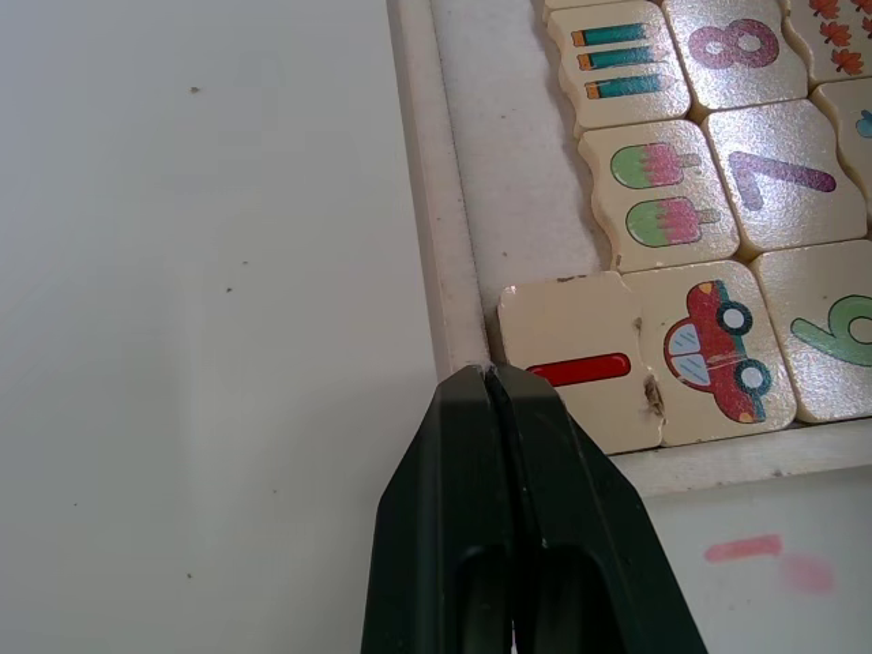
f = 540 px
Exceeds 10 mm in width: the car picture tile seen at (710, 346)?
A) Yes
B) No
A) Yes
